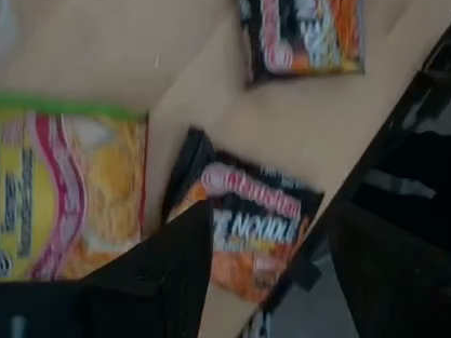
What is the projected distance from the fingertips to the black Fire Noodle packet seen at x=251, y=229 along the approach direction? Approx. 16.1 cm.
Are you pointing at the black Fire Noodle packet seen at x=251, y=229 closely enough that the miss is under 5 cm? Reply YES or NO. NO.
